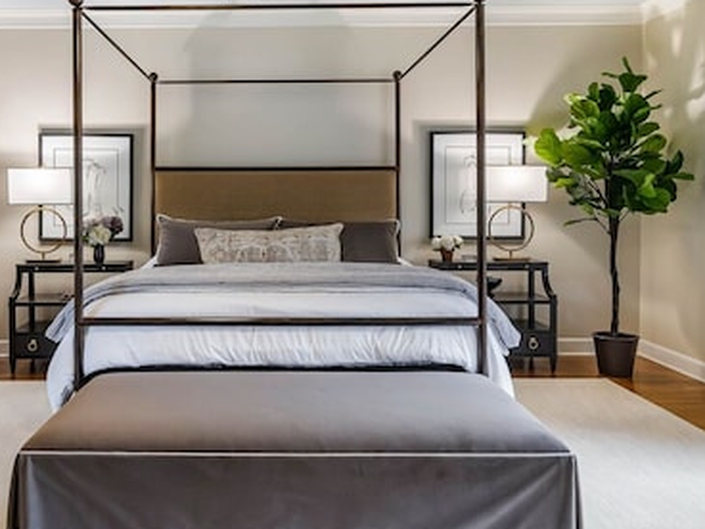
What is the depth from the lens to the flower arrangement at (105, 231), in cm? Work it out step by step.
Edges: (82, 231), (123, 231)
True size across the view ≈ 29.0 cm
Apparent size = 123 - 82 = 41 px
Focal length ≈ 750 px
Depth = focal length × true size / apparent size = 750 × 29.0 / 41 = 530.5 cm
